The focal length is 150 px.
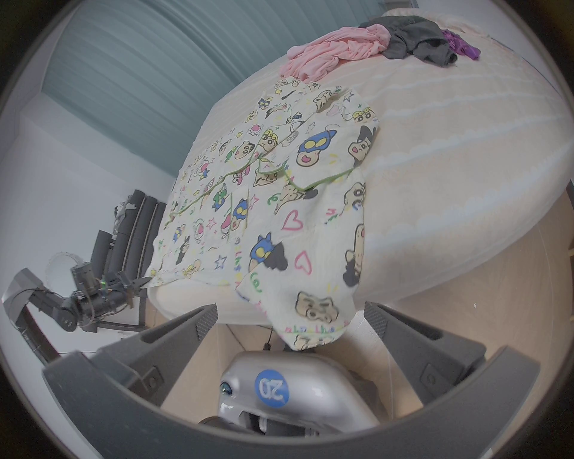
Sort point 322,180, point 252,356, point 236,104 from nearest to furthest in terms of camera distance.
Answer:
point 322,180, point 252,356, point 236,104

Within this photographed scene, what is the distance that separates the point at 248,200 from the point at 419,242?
214 millimetres

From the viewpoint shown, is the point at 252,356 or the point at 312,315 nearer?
the point at 312,315

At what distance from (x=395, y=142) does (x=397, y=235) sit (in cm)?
11.1

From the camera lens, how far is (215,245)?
22.7cm

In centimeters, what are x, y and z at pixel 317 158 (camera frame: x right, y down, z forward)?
(3.4, -7.7, 15.7)

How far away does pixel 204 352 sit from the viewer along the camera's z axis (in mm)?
701

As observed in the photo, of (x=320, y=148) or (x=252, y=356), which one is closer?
(x=320, y=148)

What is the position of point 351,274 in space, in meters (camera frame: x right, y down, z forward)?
(0.061, 0.042, 0.136)

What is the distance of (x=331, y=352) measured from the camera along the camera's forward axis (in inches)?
17.22

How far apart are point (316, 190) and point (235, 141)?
30.5 cm

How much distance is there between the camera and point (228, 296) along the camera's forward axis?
201 millimetres

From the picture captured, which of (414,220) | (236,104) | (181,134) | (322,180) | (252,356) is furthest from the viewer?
(181,134)

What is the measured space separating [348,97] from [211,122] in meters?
0.79

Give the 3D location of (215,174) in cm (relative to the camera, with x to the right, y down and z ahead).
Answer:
(-17.6, -13.7, 34.7)

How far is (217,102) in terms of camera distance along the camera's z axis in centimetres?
95.9

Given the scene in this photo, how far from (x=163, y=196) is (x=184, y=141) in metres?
0.78

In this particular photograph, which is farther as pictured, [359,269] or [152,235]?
[152,235]

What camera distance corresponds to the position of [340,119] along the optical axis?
19.7 centimetres

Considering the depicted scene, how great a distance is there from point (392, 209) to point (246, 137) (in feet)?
1.08

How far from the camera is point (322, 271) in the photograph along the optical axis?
143 millimetres

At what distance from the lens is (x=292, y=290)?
15.7 centimetres

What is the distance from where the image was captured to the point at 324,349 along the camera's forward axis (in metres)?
0.45
